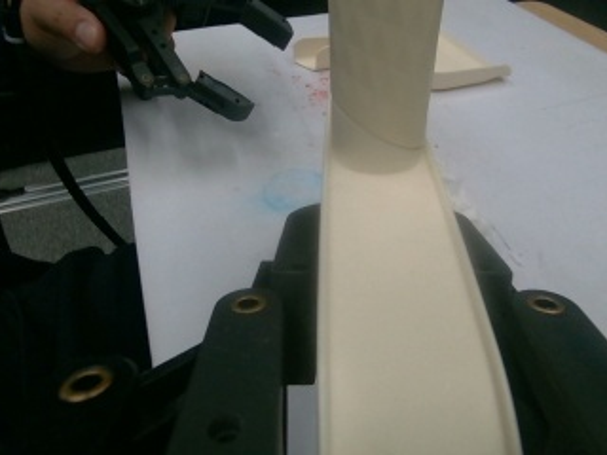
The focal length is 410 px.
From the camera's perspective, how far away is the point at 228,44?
442mm

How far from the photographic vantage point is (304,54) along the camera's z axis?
40.3 cm

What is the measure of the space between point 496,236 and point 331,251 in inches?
7.80

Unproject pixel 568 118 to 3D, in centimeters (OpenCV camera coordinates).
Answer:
(22.7, -9.4, 33.3)

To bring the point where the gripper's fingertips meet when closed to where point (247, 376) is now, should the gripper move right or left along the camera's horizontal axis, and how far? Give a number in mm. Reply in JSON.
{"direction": "left", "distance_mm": 27}

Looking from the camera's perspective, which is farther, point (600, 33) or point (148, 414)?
point (600, 33)

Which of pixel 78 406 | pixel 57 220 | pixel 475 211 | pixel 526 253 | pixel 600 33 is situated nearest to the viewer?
pixel 78 406

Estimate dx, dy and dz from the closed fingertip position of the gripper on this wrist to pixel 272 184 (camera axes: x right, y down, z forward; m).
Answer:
(-0.040, -0.036, 0.175)

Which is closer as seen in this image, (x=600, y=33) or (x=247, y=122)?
(x=247, y=122)

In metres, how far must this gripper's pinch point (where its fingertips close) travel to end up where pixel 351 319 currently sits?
0.04

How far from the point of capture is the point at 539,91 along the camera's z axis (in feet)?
1.20

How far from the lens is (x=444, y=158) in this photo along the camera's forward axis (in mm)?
300

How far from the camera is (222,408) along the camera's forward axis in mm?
53

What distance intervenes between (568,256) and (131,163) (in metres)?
0.30

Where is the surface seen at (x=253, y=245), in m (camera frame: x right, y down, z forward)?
(-0.029, 0.011, 0.249)

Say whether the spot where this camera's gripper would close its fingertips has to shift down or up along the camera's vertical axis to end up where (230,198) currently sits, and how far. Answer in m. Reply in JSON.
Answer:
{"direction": "up", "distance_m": 0.026}

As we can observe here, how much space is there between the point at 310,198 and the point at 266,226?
1.46 inches

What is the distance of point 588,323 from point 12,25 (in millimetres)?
376

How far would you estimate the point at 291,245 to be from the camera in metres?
0.09

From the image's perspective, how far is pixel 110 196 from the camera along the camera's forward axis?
1.24 meters

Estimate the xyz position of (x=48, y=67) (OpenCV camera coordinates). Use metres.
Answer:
(-0.190, -0.121, 0.326)

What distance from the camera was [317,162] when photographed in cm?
30.1

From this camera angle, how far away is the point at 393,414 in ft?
0.20

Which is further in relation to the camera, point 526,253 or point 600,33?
point 600,33

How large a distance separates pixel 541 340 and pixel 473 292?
1.5 centimetres

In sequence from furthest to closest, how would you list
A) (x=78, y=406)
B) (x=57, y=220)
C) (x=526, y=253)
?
(x=57, y=220), (x=526, y=253), (x=78, y=406)

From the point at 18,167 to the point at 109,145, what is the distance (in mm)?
288
